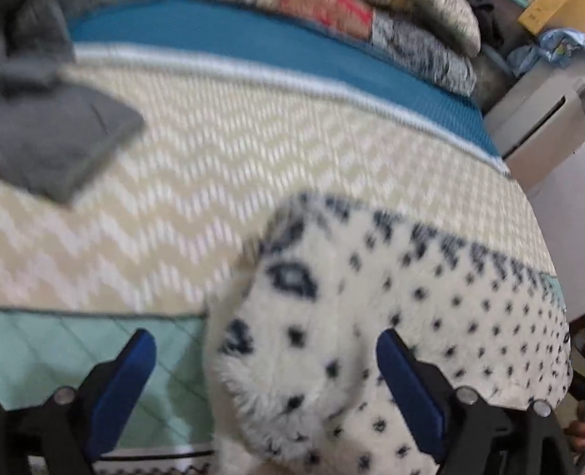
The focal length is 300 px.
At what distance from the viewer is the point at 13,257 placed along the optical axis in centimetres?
12.7

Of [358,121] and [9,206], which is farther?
[358,121]

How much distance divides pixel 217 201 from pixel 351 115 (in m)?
0.26

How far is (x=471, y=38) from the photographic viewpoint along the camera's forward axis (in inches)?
25.99

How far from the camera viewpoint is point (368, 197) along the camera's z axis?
11.97 inches

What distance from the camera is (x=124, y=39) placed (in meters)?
0.30

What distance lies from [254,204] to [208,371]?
13.7cm

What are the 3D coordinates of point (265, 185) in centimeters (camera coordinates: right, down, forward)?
(-2.3, -4.5, 25.7)

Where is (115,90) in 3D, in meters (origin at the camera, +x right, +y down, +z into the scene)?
(-0.175, -0.154, 0.242)

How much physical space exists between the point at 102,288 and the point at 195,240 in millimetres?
72

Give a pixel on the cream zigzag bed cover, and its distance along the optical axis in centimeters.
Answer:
(212, 167), 24.2 centimeters

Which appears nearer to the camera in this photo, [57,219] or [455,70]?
[57,219]

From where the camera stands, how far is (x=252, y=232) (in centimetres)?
22.5

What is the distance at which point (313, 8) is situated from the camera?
1.771ft

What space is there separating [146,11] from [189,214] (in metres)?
0.45

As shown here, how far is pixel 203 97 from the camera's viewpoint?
11.50 inches

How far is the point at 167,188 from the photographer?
0.21 m

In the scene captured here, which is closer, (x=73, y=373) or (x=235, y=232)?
(x=73, y=373)
